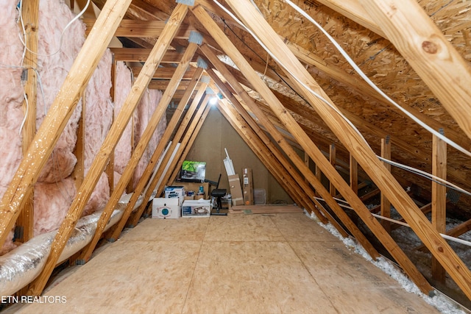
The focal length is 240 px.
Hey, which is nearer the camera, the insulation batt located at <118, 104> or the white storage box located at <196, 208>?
the insulation batt
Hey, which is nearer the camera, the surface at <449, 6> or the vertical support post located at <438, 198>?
the surface at <449, 6>
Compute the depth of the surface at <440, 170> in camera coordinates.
approximately 6.0 ft
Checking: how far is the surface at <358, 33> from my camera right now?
approximately 5.5 ft
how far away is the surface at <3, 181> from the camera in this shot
approximately 6.0 ft
